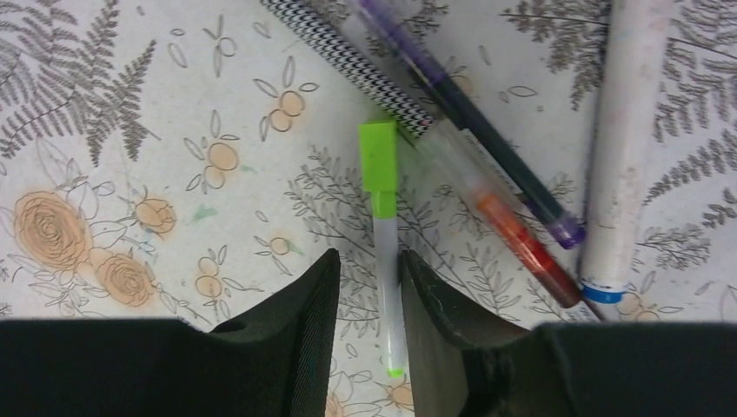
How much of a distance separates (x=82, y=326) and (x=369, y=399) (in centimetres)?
16.2

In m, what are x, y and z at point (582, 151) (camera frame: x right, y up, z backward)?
(0.074, 0.021, -0.131)

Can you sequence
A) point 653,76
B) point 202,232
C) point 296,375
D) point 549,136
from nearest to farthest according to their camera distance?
1. point 296,375
2. point 653,76
3. point 549,136
4. point 202,232

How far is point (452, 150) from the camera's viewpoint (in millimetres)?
130

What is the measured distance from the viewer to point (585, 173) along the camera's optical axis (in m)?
0.133

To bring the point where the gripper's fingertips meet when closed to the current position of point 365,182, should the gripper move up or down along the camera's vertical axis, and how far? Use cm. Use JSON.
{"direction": "up", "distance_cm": 2.9}

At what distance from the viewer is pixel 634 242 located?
0.412 feet

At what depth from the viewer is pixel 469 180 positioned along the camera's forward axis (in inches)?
5.20

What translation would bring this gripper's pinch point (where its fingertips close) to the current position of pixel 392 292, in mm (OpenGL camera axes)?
(9, -14, -2)

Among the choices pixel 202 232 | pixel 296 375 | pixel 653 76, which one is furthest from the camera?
pixel 202 232

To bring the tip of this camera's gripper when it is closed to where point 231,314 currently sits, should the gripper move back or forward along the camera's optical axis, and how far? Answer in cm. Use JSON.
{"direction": "forward", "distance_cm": 2.4}

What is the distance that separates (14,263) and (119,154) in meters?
0.089

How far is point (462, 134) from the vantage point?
0.129m

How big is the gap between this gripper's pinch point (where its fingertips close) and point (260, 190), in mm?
53

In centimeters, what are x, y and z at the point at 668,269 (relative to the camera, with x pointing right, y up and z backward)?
(11.0, -2.1, -13.8)

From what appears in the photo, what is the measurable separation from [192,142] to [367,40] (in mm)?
80

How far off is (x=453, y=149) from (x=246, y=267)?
101 mm

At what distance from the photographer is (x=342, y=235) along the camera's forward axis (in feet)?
0.504

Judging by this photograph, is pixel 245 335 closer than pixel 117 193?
Yes

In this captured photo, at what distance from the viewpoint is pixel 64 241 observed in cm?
17.5

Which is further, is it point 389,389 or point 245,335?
point 389,389

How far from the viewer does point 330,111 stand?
0.459 feet

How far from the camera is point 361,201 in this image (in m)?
0.148

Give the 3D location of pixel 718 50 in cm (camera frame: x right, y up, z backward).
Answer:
(10.9, 5.1, -11.7)

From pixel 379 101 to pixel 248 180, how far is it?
6.3cm

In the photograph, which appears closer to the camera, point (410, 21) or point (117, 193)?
point (410, 21)

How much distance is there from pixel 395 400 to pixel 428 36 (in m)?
0.154
